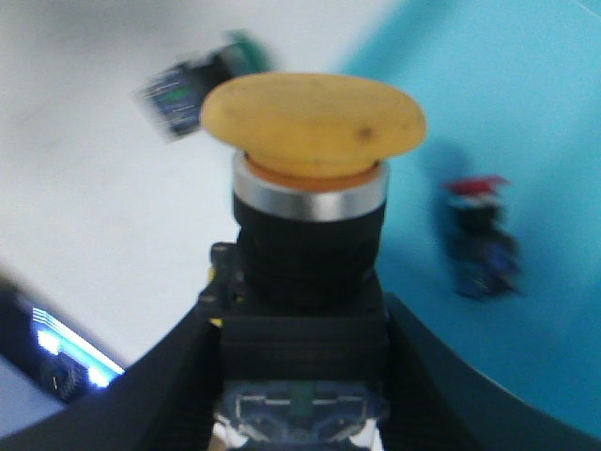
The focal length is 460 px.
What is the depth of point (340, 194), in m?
0.079
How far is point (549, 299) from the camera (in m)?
0.321
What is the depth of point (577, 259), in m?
0.326
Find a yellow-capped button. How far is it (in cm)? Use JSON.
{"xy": [315, 126], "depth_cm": 7.3}
